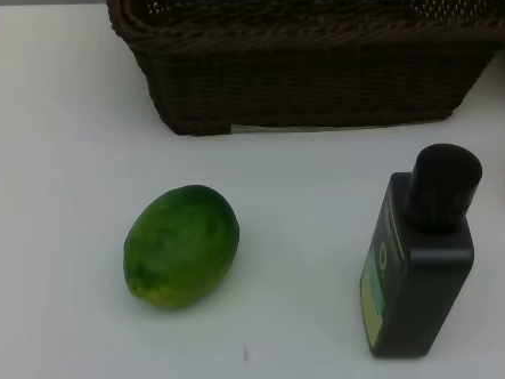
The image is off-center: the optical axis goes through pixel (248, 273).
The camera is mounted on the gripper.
### how far is the dark green pump bottle from the camera along each axis (x right, y down, z forward)? give three numbers in inches.
(3.4, -0.3, 13.5)

